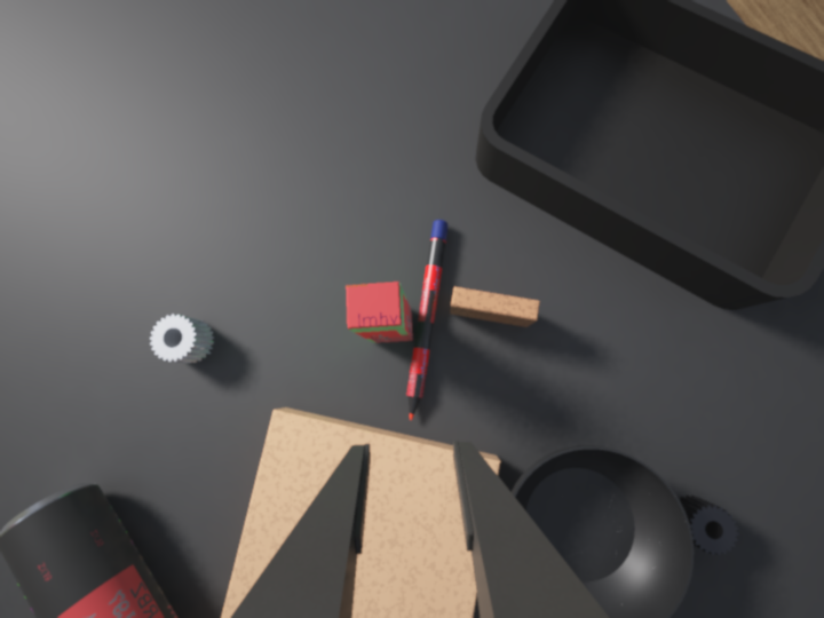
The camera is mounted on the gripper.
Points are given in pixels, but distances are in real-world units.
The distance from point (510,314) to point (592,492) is 4.8 in.
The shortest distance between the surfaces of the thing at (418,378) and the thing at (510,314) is 0.4 in.
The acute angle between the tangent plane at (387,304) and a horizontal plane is 0°.
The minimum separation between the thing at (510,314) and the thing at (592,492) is 2.9 in.
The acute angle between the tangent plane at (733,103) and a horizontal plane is 0°.
